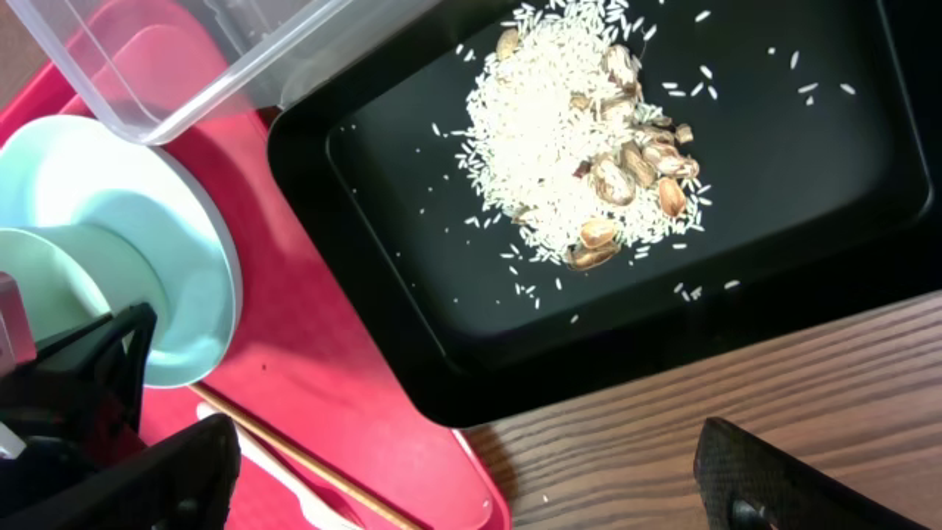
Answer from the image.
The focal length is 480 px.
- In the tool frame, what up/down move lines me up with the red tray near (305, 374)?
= 13.2 cm down
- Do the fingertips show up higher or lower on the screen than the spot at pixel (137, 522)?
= higher
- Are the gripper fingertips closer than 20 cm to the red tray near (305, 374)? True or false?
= false
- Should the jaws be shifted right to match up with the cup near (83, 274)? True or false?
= false
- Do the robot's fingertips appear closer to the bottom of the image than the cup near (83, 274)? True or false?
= true
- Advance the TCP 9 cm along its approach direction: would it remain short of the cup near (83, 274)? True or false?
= true
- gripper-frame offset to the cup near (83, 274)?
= 23.2 cm left / 5.3 cm down / 18.3 cm forward
